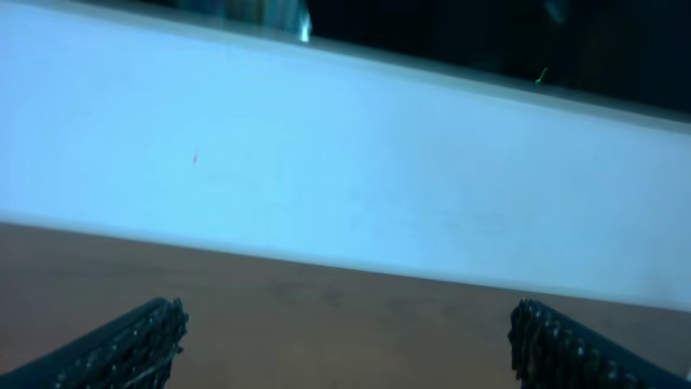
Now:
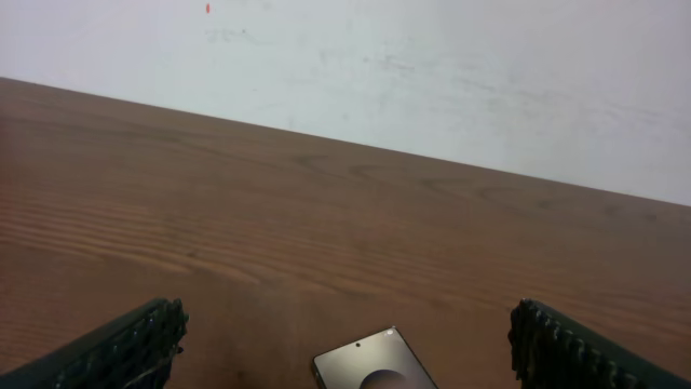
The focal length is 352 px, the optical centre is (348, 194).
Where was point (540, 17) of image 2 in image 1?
[485, 152]
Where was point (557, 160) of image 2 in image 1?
[520, 266]
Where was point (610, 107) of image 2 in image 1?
[558, 220]
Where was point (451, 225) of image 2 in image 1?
[422, 347]
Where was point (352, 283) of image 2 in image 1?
out of view
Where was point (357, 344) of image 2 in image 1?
out of view
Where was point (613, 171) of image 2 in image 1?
[572, 274]
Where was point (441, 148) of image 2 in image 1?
[412, 261]
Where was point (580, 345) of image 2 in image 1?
on the gripper
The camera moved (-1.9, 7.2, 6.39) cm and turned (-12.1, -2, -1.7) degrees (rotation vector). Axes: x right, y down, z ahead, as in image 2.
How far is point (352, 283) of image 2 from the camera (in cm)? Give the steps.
Same point in image 1: out of view, so can't triangulate
Estimated depth: about 34.2 cm
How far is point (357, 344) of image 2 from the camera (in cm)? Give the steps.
Same point in image 1: out of view, so can't triangulate
Estimated depth: about 27.4 cm
